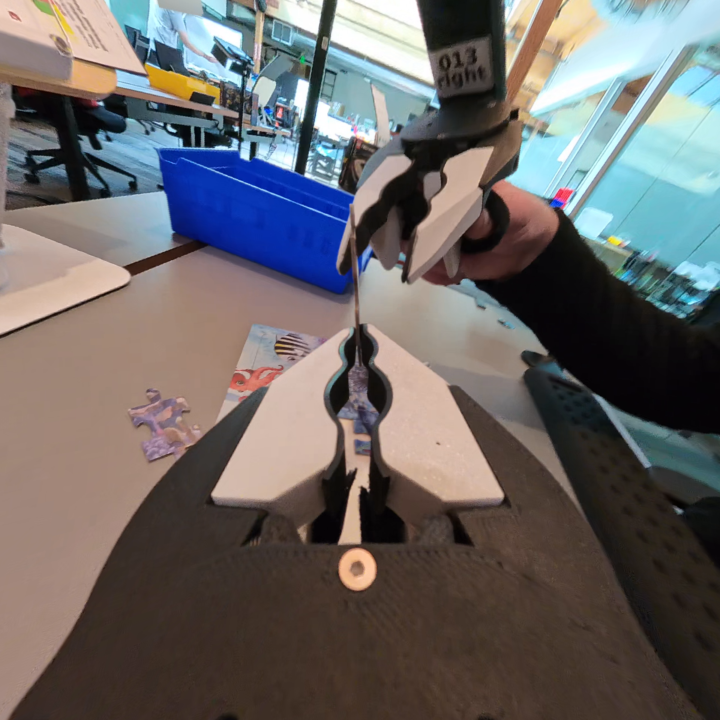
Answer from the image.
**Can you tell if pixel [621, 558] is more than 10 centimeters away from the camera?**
Yes.

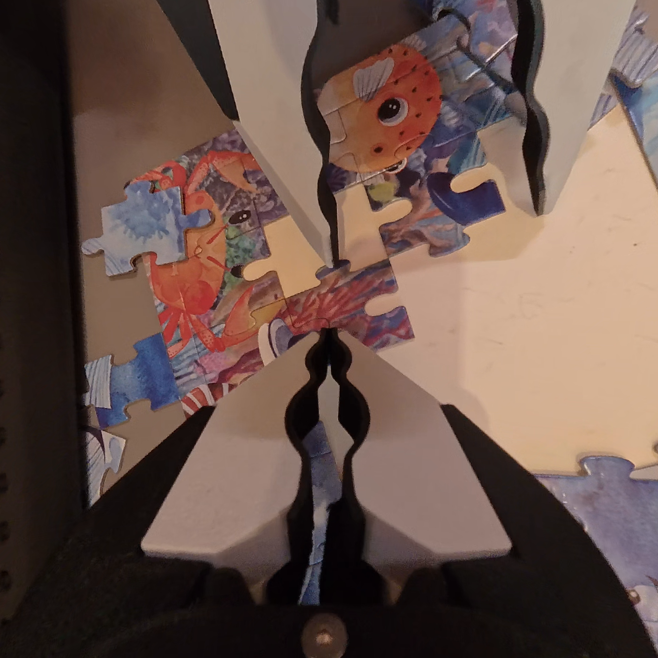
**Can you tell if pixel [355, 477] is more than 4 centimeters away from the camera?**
Yes.

